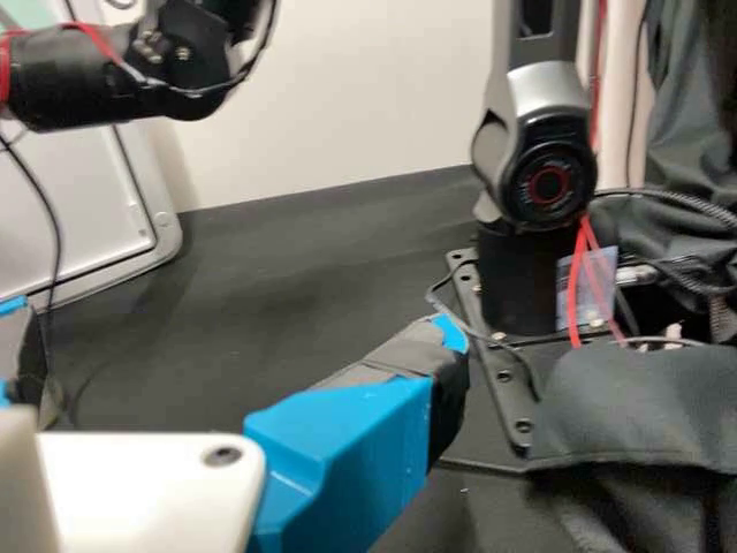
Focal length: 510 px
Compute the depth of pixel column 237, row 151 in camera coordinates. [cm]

75.6 centimetres.

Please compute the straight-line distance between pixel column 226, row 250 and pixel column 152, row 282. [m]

0.095 metres.

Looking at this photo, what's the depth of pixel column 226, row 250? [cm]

64.6 centimetres.

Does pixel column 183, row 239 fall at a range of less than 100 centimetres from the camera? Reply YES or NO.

YES.

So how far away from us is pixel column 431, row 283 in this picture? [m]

0.487 metres.

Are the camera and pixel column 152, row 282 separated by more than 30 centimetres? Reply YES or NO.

YES.

